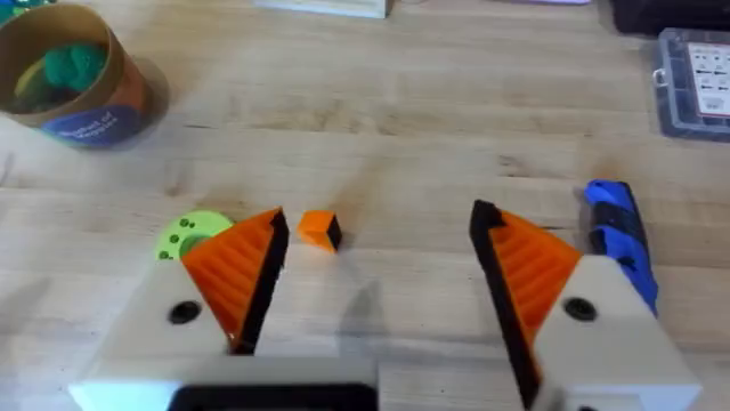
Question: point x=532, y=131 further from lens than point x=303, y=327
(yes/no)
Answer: yes

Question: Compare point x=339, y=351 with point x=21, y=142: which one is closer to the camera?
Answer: point x=339, y=351

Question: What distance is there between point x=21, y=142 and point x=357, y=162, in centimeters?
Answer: 40.1

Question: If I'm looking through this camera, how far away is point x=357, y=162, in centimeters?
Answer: 48.1

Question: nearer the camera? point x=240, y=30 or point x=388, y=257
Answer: point x=388, y=257

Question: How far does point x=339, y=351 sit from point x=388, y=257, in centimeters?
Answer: 10.6

